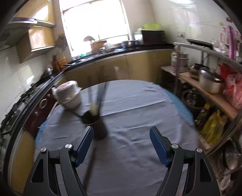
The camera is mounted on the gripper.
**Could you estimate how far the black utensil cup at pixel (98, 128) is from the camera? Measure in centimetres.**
30.9

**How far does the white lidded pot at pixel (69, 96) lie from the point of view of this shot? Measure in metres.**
0.486

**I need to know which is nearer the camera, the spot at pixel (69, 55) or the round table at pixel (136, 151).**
round table at pixel (136, 151)

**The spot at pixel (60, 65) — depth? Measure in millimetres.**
1350

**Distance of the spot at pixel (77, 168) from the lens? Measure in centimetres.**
25.2

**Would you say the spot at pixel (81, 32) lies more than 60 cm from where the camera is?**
Yes

